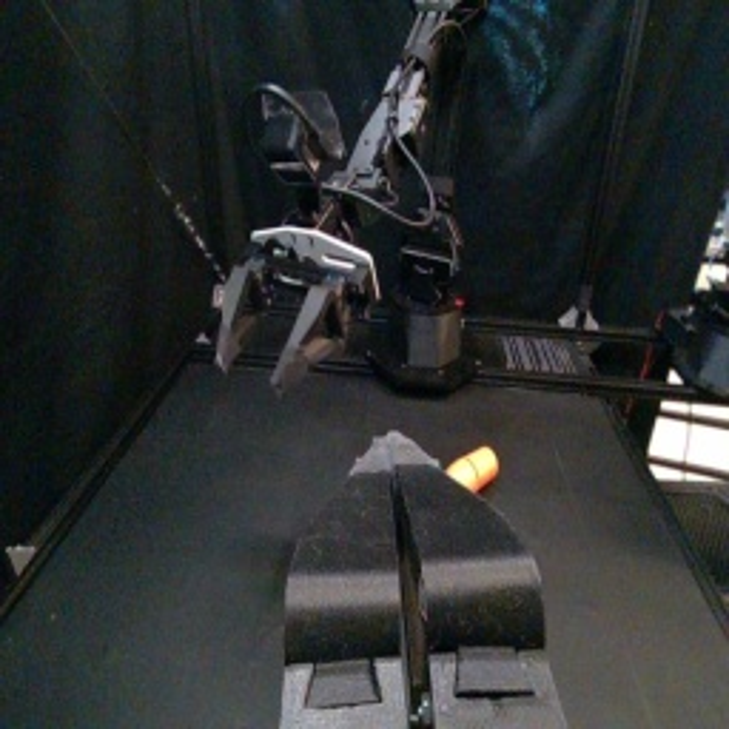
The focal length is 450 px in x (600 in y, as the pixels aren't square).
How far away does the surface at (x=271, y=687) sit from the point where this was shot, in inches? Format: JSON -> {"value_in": 16.0}
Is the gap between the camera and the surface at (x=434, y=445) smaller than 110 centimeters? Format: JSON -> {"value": true}
